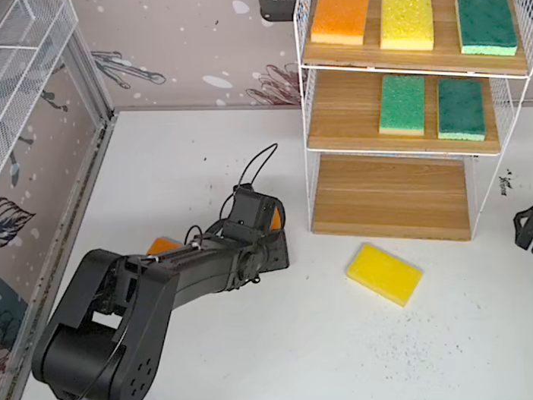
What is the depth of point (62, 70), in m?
1.124
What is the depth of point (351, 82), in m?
0.921
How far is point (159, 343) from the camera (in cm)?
51.2
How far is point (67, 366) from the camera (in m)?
0.488
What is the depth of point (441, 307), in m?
0.927
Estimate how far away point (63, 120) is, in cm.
113.5
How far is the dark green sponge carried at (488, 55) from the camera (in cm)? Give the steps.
Actual size ≈ 7.1 cm
Edges: (461, 54), (516, 56)
Size in the image = √((516 - 461)² + (56 - 54)²) = 55 px
Focal length ≈ 550 px
Depth = focal length × actual size / size in the image = 550 × 7.1 / 55 = 71.0 cm
